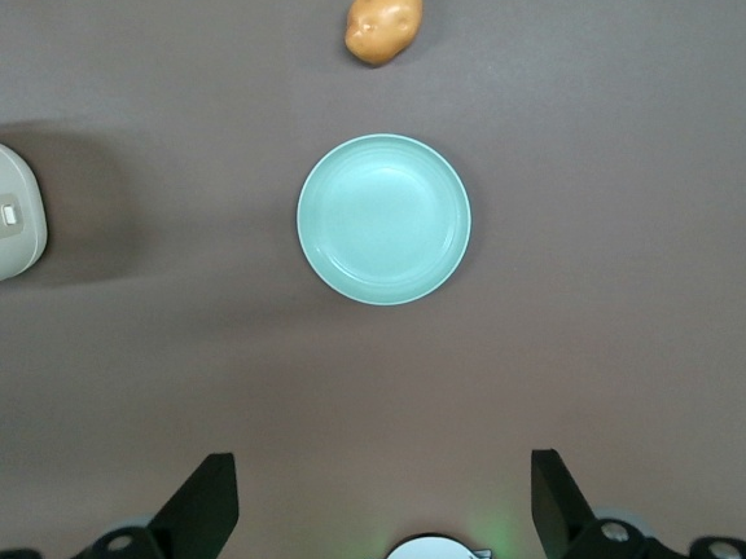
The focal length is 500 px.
fingertip centering move for the pale green plate near x=385, y=219 ... Left by 33 millimeters, up by 61 millimeters
forward TCP travel left to the pale green plate near x=385, y=219 ... 439 millimeters
